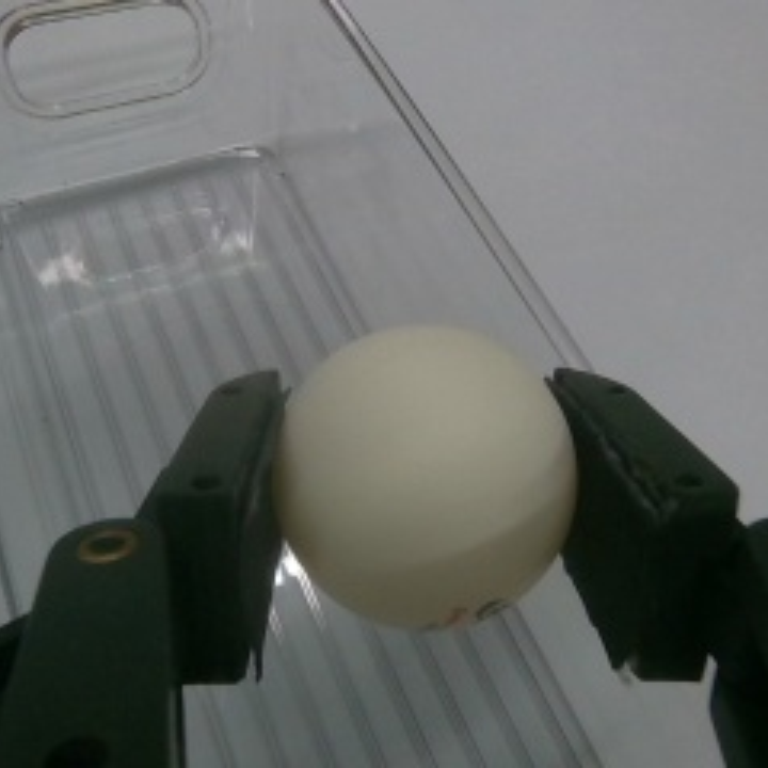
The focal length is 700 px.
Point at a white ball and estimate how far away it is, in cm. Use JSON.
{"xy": [449, 520], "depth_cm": 7.8}
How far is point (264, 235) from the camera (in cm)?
21.7
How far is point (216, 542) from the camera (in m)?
0.073
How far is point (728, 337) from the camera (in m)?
0.223
